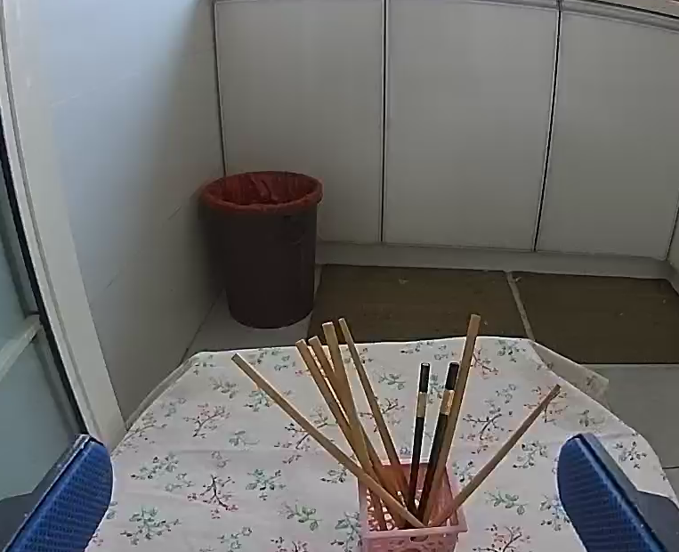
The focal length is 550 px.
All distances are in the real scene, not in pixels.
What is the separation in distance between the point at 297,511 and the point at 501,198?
103.2 centimetres

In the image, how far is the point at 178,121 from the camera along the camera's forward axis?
3.434ft

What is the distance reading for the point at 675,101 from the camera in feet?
3.717

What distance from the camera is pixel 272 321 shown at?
4.094 ft

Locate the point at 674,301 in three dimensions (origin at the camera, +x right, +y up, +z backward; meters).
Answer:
(0.915, -0.064, -1.296)

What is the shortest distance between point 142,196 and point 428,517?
74.1 centimetres

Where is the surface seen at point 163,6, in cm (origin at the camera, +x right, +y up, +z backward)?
(-33.1, 50.9, -90.9)

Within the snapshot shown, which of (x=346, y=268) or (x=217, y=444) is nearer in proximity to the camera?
(x=217, y=444)

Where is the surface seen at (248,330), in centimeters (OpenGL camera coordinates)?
(-20.8, -12.5, -124.2)

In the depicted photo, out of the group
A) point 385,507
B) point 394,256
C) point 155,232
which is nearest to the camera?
point 385,507

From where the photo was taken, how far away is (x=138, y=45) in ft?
2.737

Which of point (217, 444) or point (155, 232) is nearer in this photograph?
point (217, 444)

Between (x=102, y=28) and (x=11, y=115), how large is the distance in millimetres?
414

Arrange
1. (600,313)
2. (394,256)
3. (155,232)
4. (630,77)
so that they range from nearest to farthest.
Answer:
(155,232)
(630,77)
(600,313)
(394,256)

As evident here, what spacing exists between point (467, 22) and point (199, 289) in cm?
86.7

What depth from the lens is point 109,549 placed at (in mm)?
441

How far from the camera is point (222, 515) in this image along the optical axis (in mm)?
489

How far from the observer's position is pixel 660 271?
137.3 cm

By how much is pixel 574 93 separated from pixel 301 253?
74.8 centimetres

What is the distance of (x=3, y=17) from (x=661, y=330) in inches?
55.16

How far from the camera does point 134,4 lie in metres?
0.797

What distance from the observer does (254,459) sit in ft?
1.829
